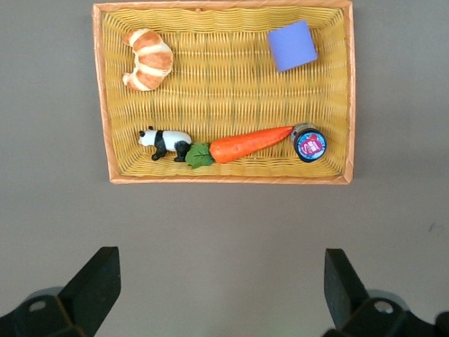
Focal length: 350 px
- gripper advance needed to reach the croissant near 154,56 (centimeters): 39.9
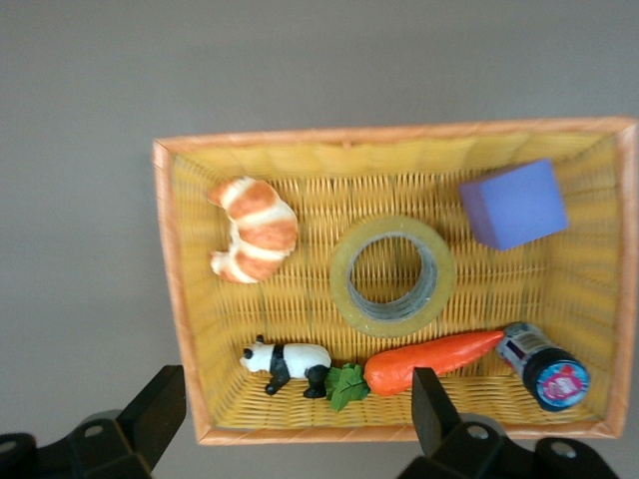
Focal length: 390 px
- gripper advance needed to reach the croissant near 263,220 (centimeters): 18.3
